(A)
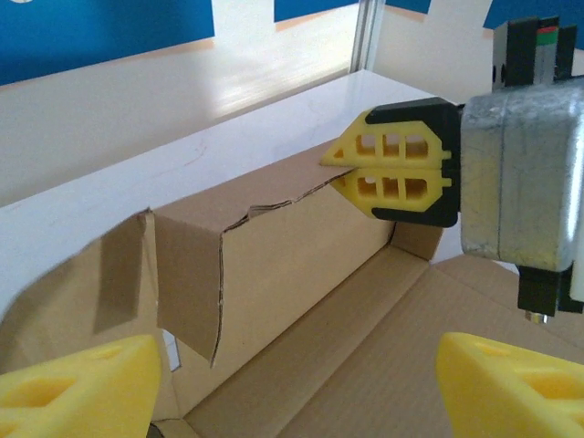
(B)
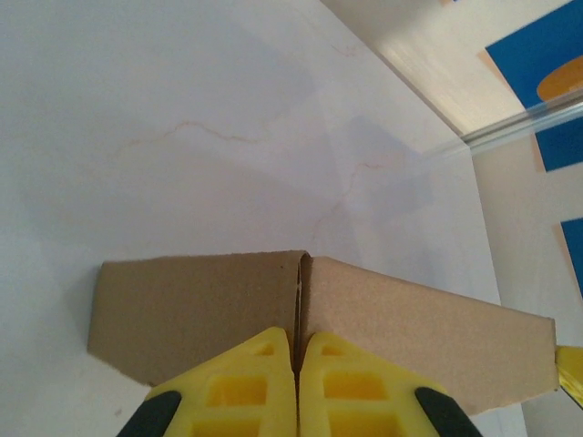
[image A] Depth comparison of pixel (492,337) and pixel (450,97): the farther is pixel (450,97).
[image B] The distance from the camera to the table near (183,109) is 281 millimetres.
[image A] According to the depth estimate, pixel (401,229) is 392 millimetres from the camera.
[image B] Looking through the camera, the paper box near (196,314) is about 123 millimetres away.
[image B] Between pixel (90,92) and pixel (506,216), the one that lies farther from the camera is pixel (506,216).
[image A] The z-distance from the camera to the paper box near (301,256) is 277 millimetres.
